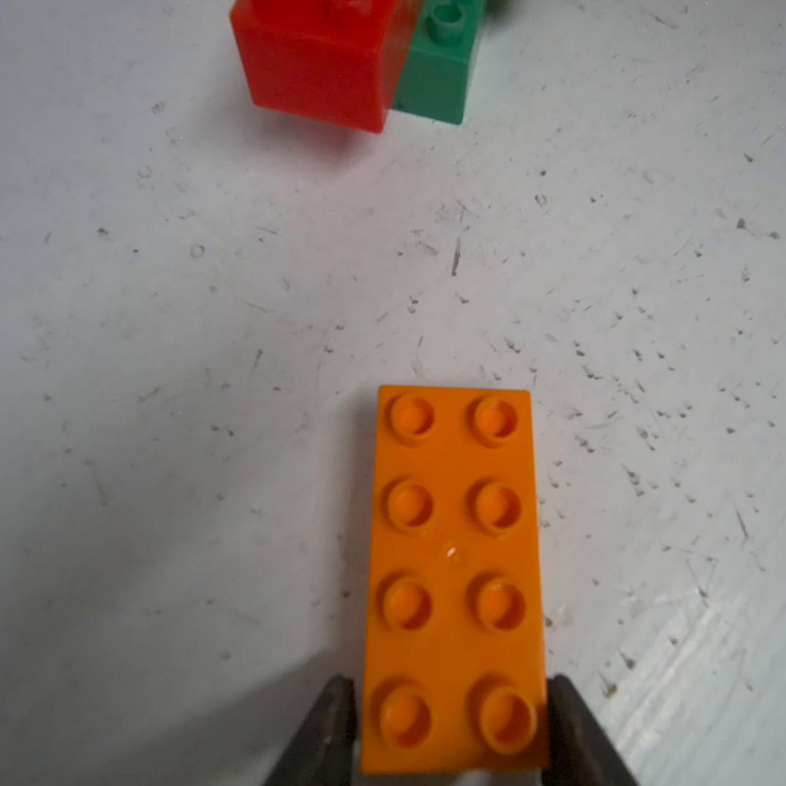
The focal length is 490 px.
(1) how far left right up down to get on the orange lego brick @ 452,675
(Unit: inches)
Solution: 0.0 to the right / 0.5 up
(2) Approach-axis distance from fingertips to the dark green brick @ 433,84, please. (Unit: inches)
Solution: 3.9
(3) In the gripper's camera frame: up or down to point at the dark green brick @ 433,84?
Solution: up
